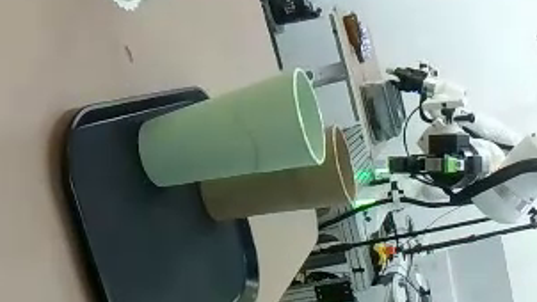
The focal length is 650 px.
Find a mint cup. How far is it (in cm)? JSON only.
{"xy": [262, 128], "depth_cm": 53.5}
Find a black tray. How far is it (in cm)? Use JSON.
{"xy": [175, 272], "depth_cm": 61.0}
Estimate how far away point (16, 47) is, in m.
0.45
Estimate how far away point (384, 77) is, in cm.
259.5
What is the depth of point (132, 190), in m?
0.57
